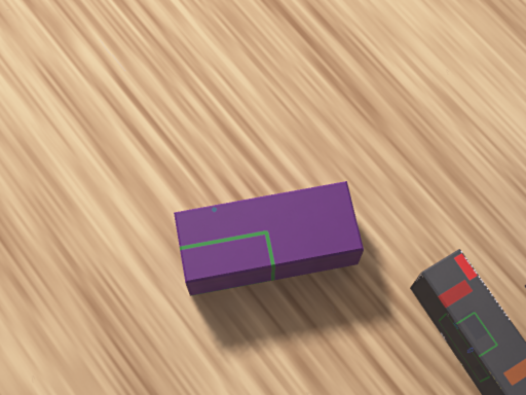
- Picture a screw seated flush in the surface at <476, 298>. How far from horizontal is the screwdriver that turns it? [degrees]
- approximately 90 degrees
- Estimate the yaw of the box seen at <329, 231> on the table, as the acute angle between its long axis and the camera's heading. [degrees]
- approximately 79 degrees
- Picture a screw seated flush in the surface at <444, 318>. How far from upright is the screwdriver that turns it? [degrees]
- approximately 90 degrees
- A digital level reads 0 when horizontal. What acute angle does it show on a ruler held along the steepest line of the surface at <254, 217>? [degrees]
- approximately 0 degrees
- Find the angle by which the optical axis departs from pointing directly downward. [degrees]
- approximately 20 degrees
